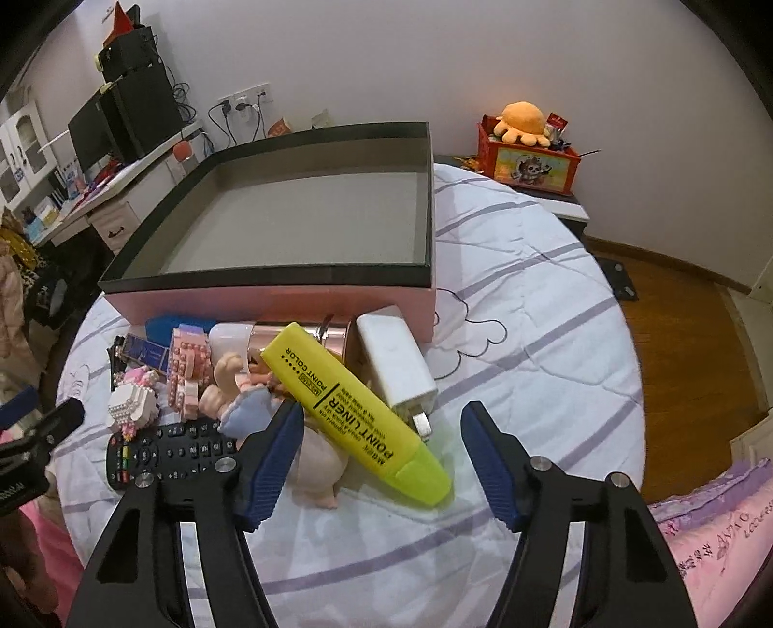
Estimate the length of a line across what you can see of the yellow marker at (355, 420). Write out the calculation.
Physical size ≈ 2.5 cm
Endpoints: (336, 442), (377, 397)
Size in pixels = √((377 - 336)² + (442 - 397)²) = 61 px
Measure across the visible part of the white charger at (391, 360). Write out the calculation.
Physical size ≈ 6.6 cm
Endpoints: (369, 313), (428, 437)
Size in pixels = √((428 - 369)² + (437 - 313)²) = 137 px
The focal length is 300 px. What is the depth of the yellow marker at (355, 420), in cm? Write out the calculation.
Depth = focal length · physical size / size in pixels = 300 · 2.5 / 61 = 12.3 cm
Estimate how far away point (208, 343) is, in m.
0.16
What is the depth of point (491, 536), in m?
0.11
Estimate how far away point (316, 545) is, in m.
0.12
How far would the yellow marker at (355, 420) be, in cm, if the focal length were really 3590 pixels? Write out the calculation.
Depth = focal length · physical size / size in pixels = 3590 · 2.5 / 61 = 147.1 cm
